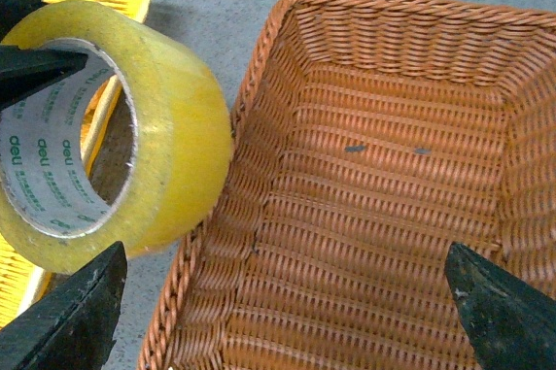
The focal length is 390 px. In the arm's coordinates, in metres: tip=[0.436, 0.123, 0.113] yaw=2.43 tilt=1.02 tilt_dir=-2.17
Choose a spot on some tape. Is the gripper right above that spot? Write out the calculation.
Tape: pixel (167, 121)
Where the gripper would land: (302, 327)
Offset right in the image ≈ -0.039 m
Offset up in the image ≈ 0.052 m
Image right, in the arm's axes = (cos(yaw), sin(yaw)) = (cos(2.43), sin(2.43)) = (-0.757, 0.653)
Image up, in the arm's axes = (-sin(yaw), cos(yaw)) = (-0.653, -0.757)
Move = offset right × image right + offset up × image up = -0.039 × (-0.757, 0.653) + 0.052 × (-0.653, -0.757) = (-0.004, -0.065) m
New position = tip + move = (0.436, 0.123) + (-0.004, -0.065) = (0.432, 0.058) m
Length of the move = √((-0.004)² + (-0.065)²) = 0.065 m
Lined up (within 0.02 m)? 0.065 ≥ 0.02, so no
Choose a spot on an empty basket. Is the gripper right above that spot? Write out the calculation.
Empty basket: pixel (370, 218)
Where the gripper would land: (302, 327)
Offset right in the image ≈ 0.057 m
Offset up in the image ≈ 0.078 m
Image right, in the arm's axes = (cos(yaw), sin(yaw)) = (cos(2.43), sin(2.43)) = (-0.757, 0.653)
Image up, in the arm's axes = (-sin(yaw), cos(yaw)) = (-0.653, -0.757)
Move = offset right × image right + offset up × image up = 0.057 × (-0.757, 0.653) + 0.078 × (-0.653, -0.757) = (-0.094, -0.022) m
New position = tip + move = (0.436, 0.123) + (-0.094, -0.022) = (0.342, 0.101) m
Length of the move = √((-0.094)² + (-0.022)²) = 0.097 m
Lined up (within 0.02 m)? 0.097 ≥ 0.02, so no
